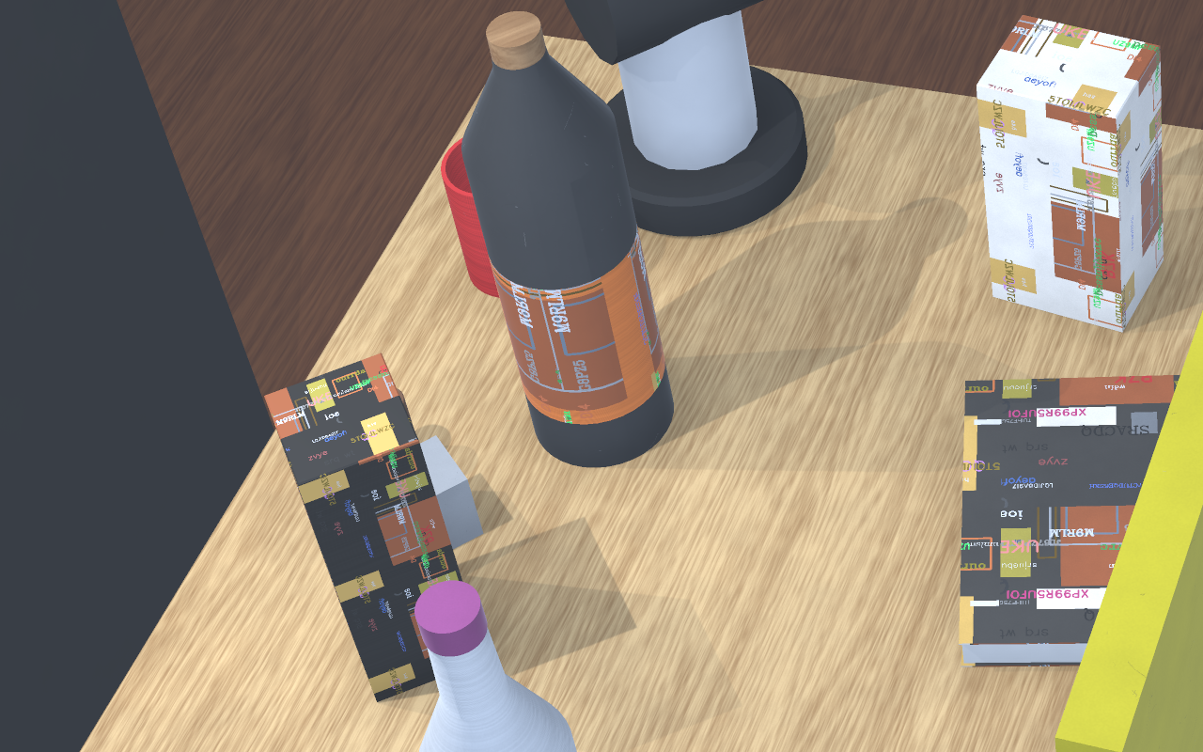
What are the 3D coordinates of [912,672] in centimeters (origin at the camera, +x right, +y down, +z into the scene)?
(17.3, 16.5, 153.4)

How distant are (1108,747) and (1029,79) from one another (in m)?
0.839

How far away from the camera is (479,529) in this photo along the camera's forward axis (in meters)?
1.649

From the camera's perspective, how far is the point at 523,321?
1597 millimetres

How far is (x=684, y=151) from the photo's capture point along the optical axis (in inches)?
70.10

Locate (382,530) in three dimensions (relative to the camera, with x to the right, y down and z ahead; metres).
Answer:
(-0.118, 0.083, 1.484)

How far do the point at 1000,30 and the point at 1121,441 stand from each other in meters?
1.285

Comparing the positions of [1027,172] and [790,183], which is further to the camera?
[790,183]

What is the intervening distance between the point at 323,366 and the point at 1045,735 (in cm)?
54.4

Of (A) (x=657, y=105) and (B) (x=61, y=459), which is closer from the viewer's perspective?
(A) (x=657, y=105)

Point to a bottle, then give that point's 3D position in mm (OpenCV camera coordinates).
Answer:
[566,254], at (-20, -68, 1543)

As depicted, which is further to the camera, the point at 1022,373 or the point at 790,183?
the point at 790,183

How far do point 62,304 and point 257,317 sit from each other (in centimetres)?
56.3

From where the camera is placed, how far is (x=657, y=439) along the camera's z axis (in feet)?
5.510

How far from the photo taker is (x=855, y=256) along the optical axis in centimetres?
176.3

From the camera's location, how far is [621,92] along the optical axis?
185.5cm

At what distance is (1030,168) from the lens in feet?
5.312

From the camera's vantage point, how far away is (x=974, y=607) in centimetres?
153.1
